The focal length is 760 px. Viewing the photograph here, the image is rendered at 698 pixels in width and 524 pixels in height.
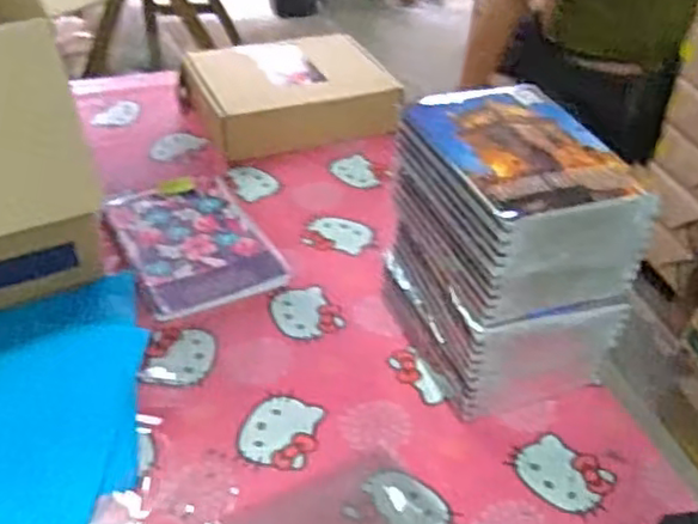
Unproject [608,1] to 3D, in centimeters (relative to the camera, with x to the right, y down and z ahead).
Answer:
(43.3, -43.3, 127.4)

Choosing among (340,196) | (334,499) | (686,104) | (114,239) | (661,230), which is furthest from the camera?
(661,230)

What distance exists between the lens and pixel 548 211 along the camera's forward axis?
60.1 centimetres

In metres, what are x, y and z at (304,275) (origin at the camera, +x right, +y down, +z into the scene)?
(-0.051, 0.016, 0.876)

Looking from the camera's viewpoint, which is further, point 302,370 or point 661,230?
point 661,230

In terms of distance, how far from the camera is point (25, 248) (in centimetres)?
78.8

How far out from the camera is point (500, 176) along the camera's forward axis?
629 mm

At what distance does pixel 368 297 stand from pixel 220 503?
0.295m

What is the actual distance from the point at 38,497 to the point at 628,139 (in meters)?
1.121

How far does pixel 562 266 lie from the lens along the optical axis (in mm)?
642

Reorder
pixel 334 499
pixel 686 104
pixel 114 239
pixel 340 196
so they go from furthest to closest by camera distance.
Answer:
1. pixel 686 104
2. pixel 340 196
3. pixel 114 239
4. pixel 334 499

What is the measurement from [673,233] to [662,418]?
1.522 feet

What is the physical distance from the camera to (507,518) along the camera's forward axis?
2.130 feet

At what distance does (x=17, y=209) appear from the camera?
2.177ft

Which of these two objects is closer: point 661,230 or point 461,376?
point 461,376

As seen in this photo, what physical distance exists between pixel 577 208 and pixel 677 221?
1458mm

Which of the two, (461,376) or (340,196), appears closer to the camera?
(461,376)

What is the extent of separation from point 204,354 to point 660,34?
3.124 ft

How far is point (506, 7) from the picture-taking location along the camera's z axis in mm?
1356

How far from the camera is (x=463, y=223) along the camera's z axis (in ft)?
2.126

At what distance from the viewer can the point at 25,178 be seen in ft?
2.180

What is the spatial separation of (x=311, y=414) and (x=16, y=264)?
345 millimetres

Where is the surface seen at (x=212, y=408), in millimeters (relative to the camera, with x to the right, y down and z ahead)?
(-129, 138, 723)
